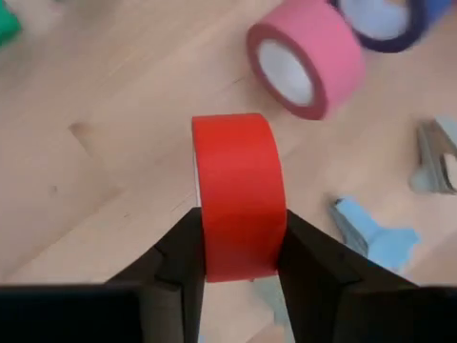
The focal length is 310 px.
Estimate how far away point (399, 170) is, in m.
0.23
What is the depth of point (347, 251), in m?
0.07
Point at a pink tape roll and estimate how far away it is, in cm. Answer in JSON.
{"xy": [303, 44], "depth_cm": 13.3}
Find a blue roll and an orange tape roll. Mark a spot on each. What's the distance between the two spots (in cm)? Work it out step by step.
Blue roll: pixel (389, 25), depth ≈ 17.0 cm
Orange tape roll: pixel (241, 191), depth ≈ 8.9 cm
Offset across the image ≈ 12.5 cm
Depth offset = 17.0 − 8.9 = 8.1 cm
Distance = √(offset across the image² + depth offset²) = √(12.5² + 8.1²) = 14.9 cm
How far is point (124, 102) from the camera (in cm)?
17.9
